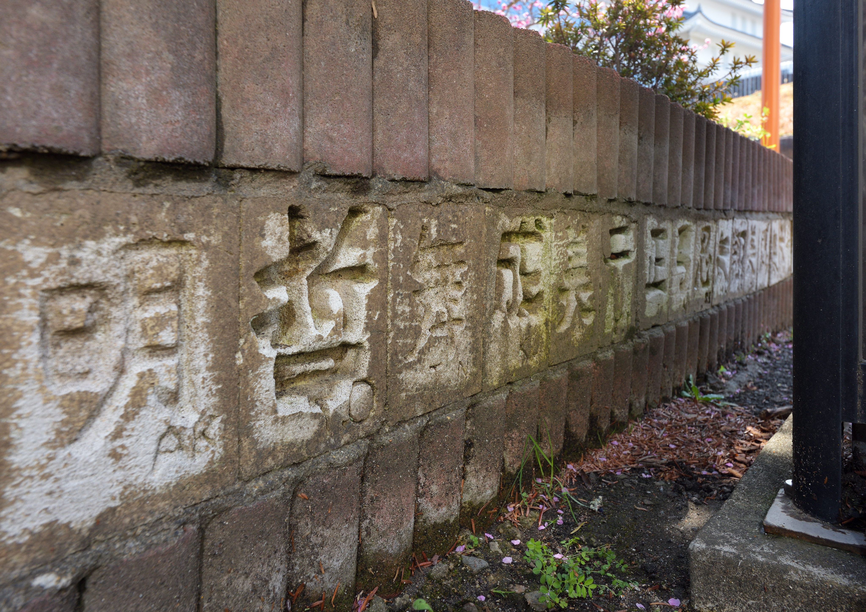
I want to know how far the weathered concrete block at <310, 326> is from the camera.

537 millimeters

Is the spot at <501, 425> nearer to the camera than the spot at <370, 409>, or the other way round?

The spot at <370, 409>

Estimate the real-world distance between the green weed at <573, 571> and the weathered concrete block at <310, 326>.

331 millimeters

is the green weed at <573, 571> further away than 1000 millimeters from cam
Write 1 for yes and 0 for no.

0

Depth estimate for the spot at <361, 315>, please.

571 millimeters

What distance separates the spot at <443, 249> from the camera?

647 millimeters

